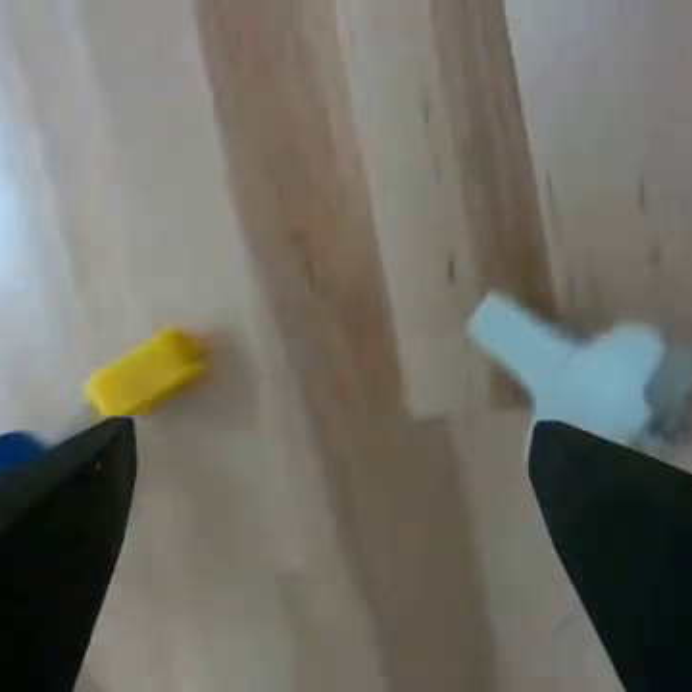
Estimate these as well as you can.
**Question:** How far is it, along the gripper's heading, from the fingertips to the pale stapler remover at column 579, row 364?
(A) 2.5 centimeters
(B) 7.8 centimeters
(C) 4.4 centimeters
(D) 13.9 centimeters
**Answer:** (A) 2.5 centimeters

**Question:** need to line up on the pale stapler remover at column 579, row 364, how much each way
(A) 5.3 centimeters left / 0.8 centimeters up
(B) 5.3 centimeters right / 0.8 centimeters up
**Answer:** (B) 5.3 centimeters right / 0.8 centimeters up

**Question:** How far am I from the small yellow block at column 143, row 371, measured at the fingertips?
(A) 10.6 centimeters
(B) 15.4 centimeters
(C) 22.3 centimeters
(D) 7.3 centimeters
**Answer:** (A) 10.6 centimeters

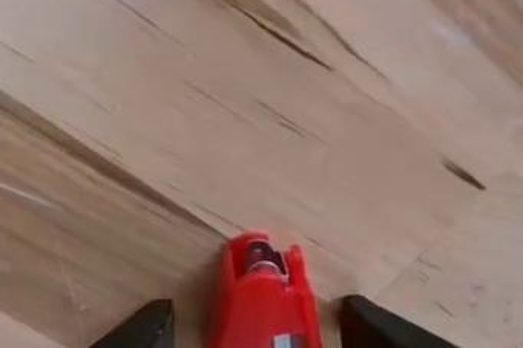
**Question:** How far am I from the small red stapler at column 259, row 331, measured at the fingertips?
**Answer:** 1.5 centimeters

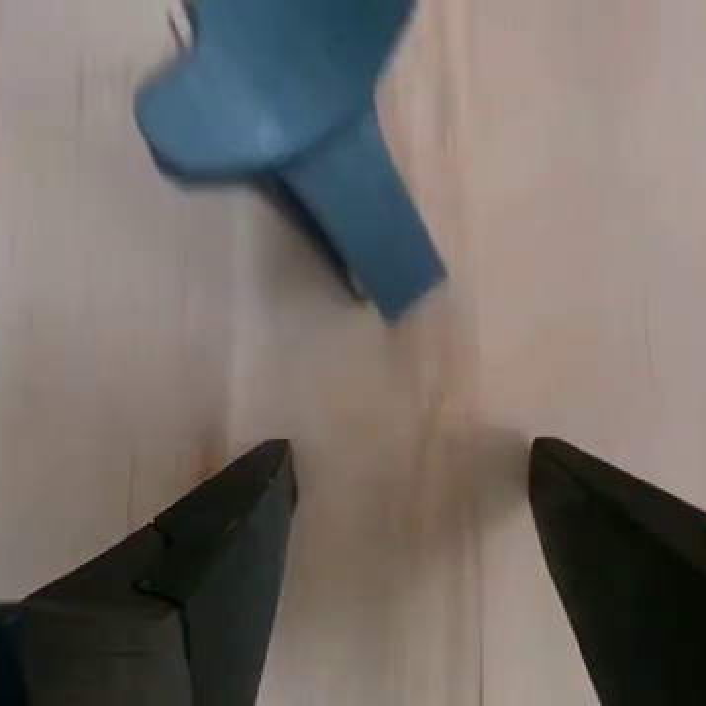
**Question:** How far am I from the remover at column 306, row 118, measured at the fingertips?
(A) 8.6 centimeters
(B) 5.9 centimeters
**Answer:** (B) 5.9 centimeters

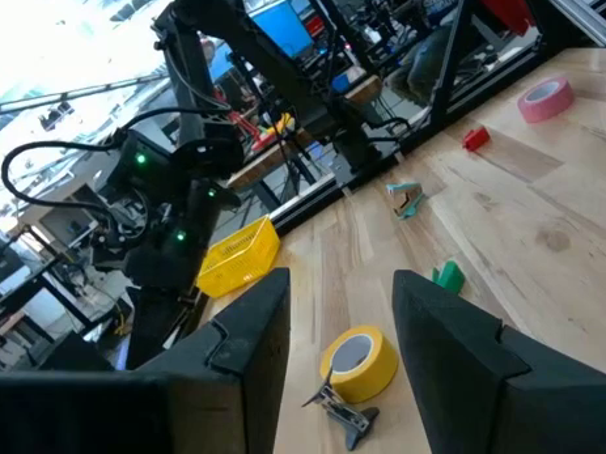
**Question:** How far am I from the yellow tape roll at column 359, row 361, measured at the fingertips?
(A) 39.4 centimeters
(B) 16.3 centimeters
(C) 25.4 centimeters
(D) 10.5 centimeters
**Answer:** (C) 25.4 centimeters

